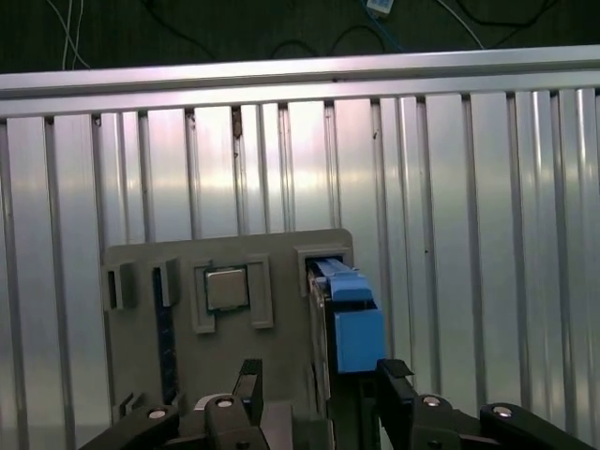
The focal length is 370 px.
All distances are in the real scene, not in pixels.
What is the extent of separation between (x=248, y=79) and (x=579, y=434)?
424mm

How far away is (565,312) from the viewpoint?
326 mm

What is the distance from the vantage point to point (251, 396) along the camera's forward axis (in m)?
0.120

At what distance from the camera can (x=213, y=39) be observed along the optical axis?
45.24 inches

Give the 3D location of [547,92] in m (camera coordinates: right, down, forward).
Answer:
(0.219, -0.120, 0.322)

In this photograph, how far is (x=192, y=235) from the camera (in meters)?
0.317

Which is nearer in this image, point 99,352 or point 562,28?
point 99,352

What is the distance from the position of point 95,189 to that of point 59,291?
9.2 centimetres

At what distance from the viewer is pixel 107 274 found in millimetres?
286

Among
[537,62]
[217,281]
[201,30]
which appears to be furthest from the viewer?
[201,30]

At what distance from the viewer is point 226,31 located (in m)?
1.149

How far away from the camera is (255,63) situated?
317 millimetres

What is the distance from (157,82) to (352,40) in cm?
100.4

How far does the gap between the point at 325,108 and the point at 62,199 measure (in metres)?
0.239

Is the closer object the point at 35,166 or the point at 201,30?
the point at 35,166

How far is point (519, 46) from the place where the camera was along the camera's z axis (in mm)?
1173

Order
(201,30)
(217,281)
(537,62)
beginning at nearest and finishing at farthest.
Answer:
(217,281), (537,62), (201,30)

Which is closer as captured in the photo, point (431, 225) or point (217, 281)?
point (217, 281)

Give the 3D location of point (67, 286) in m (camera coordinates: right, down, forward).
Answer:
(-0.197, 0.049, 0.315)

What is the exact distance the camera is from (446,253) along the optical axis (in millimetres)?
322

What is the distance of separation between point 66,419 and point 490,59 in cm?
48.1

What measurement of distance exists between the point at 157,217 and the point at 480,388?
318mm

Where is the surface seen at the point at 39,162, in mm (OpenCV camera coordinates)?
(-220, -57, 314)
